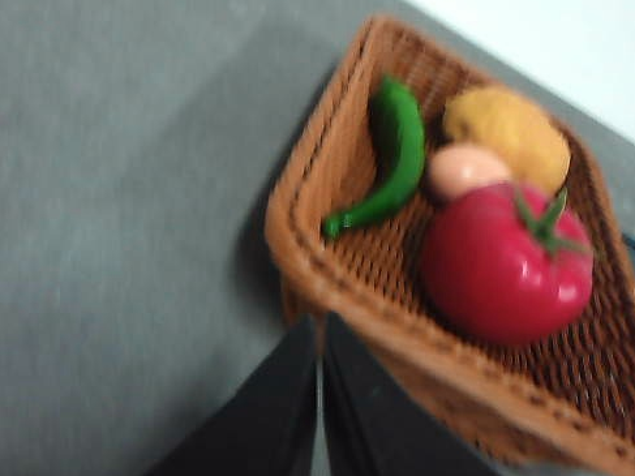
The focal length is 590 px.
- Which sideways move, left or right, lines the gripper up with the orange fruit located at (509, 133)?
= right
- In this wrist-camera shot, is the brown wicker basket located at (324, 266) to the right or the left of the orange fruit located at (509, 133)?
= left
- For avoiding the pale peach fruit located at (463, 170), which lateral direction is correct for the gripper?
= left
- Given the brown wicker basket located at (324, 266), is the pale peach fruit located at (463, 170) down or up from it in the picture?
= up
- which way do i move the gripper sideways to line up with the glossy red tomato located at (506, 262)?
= right
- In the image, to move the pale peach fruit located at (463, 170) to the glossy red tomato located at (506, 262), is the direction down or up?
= down
